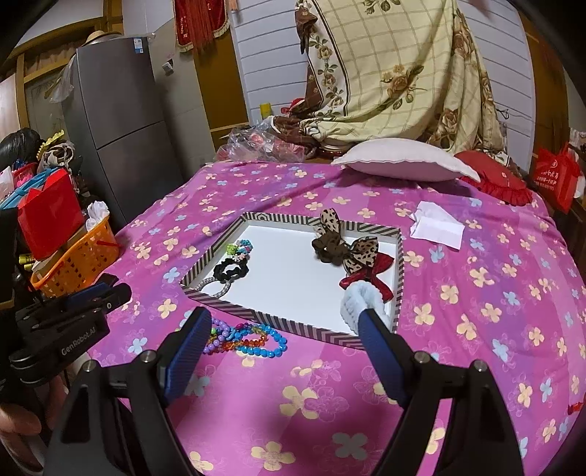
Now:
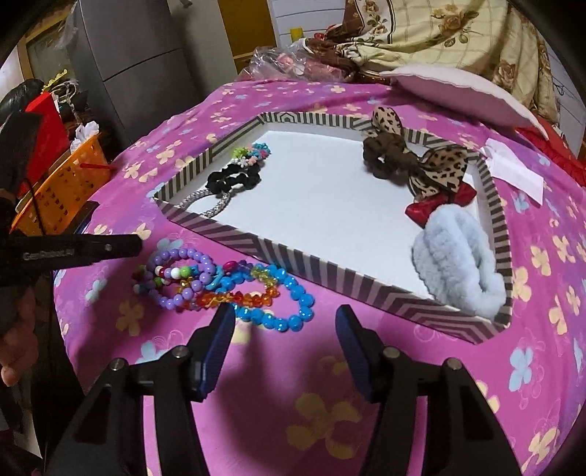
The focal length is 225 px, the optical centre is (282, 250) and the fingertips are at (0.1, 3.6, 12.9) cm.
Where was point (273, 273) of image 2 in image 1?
[263, 328]
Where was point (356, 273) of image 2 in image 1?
[303, 324]
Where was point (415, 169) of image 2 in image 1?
[347, 254]
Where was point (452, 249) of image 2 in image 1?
[355, 306]
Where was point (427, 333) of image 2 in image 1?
[351, 351]
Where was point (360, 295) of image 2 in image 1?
[309, 335]
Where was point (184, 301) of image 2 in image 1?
[214, 347]
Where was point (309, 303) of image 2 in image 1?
[284, 342]
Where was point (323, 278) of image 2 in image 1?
[290, 329]
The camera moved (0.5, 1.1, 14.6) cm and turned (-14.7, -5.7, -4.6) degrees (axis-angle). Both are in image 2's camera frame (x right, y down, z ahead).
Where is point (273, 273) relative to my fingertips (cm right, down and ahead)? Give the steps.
In image 1: (263, 328)
Lens distortion: small
With the camera's turn undone = (263, 328) rotated by (14.7, 5.7, 4.6) degrees = (282, 266)
Shift in x = 282 − 273 = 9 px, too small to triangulate
Estimated depth ≈ 16.6 cm
Right of the camera = (x − centre x) × depth ÷ focal length = (273 − 282) × 16.6 ÷ 225 = -0.7 cm
Down from the camera = (y − centre y) × depth ÷ focal length = (273 − 250) × 16.6 ÷ 225 = 1.7 cm
Offset = (right, down, depth) − fingertips = (-0.7, 1.7, 16.6) − (0.1, 3.6, 12.9) = (-0.8, -1.9, 3.7) cm
Would closing now pinch that exact spot? no
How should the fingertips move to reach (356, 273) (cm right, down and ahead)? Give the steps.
In image 1: (303, 324)
Lens distortion: too large to triangulate
Estimated depth ≈ 12.0 cm
Right of the camera ≈ 4.1 cm
Down from the camera ≈ 1.3 cm
Offset = (right, down, depth) − fingertips = (4.1, 1.3, 12.0) − (0.1, 3.6, 12.9) = (4.0, -2.3, -0.9) cm
Would closing now pinch that exact spot? no
